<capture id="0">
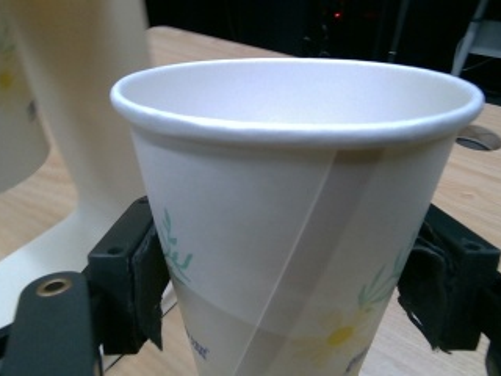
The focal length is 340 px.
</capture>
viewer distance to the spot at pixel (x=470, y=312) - 6.9cm
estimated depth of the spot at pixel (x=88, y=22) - 11.2cm
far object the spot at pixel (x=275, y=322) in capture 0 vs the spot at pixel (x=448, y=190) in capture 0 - The spot at pixel (x=448, y=190) in capture 0
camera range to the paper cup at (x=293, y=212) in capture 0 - 5.0cm
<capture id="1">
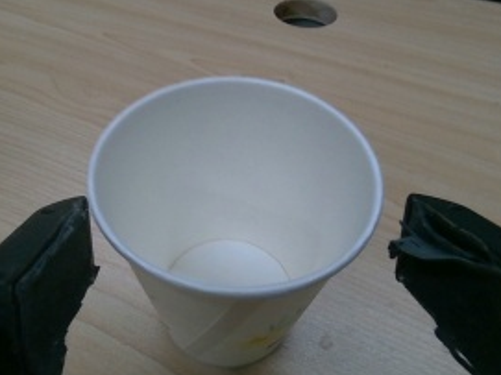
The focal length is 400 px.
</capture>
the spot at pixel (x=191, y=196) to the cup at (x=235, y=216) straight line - 2.1cm
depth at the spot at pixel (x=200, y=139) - 13.1cm
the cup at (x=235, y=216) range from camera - 15.7cm
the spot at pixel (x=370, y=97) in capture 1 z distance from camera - 25.6cm
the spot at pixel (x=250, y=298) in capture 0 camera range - 6.1cm
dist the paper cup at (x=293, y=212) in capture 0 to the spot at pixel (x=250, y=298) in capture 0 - 2.1cm
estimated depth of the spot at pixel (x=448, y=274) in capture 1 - 8.0cm
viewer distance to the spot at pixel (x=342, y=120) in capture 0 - 9.4cm
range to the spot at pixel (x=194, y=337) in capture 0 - 7.9cm
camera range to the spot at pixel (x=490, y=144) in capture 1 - 23.4cm
